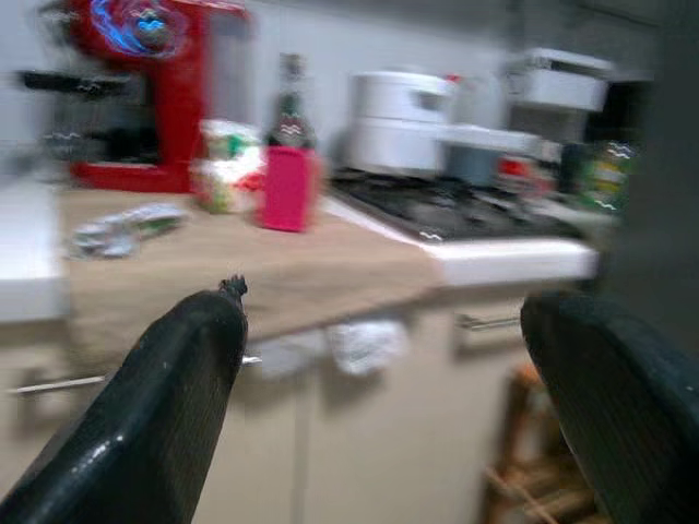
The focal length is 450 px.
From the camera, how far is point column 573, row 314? approximately 3 inches
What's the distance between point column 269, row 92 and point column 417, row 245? approximately 21 inches
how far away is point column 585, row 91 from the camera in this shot approximately 41 inches
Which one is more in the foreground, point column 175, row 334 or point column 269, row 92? point column 175, row 334
